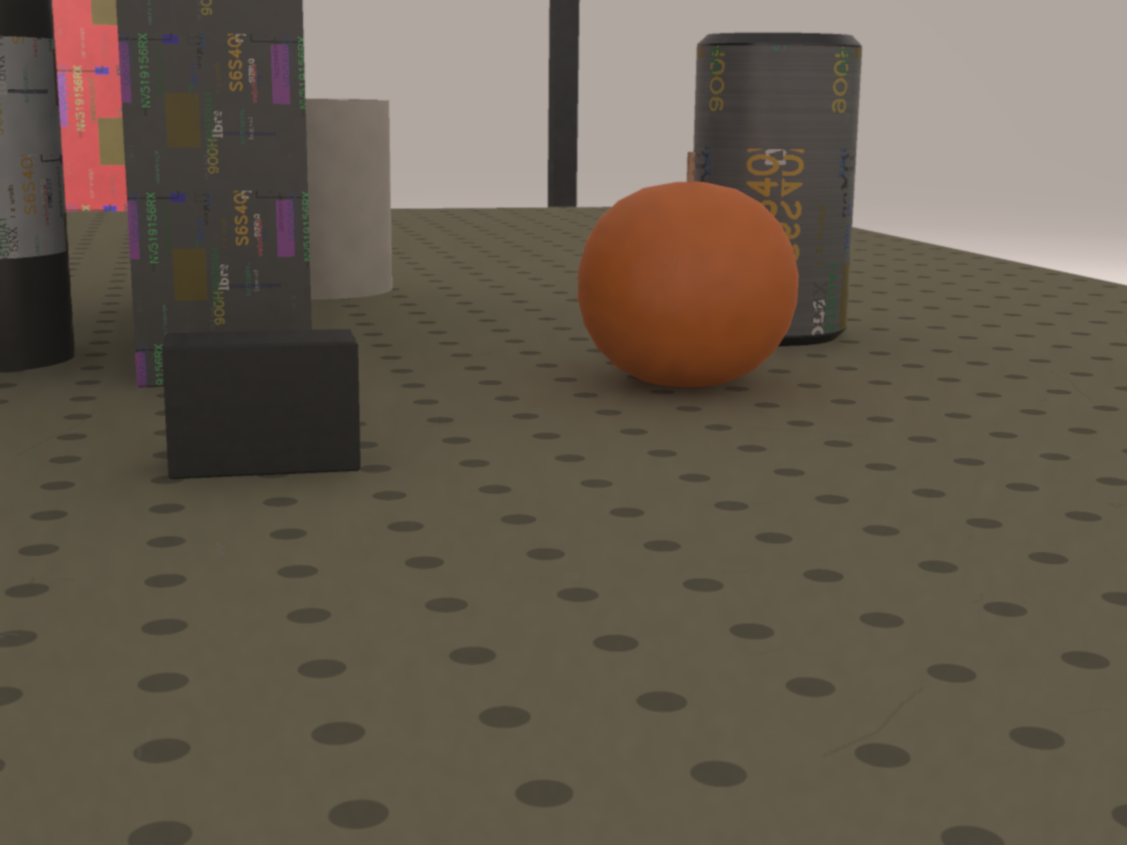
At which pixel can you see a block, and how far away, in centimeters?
(261, 403), 37.6 centimeters

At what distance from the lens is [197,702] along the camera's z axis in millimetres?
241

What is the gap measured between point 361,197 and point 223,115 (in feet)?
0.721

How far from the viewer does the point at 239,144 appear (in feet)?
1.570

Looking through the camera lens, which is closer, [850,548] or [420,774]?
[420,774]

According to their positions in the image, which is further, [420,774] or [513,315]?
[513,315]

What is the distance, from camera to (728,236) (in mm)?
464

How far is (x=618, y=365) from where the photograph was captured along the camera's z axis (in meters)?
0.493

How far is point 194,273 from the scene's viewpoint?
484 millimetres

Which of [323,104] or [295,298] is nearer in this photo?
[295,298]

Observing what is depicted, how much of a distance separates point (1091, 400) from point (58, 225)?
36.7cm

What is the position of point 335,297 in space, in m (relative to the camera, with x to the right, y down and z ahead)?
(-0.110, -0.060, 0.697)

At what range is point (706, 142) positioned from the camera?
0.578 m

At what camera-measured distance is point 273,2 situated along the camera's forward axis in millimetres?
472

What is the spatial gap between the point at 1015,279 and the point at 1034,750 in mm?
616

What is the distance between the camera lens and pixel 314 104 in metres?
0.675

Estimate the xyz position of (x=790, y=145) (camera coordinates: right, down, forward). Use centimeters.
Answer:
(8.8, -10.7, 56.1)

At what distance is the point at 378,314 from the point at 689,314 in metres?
0.228
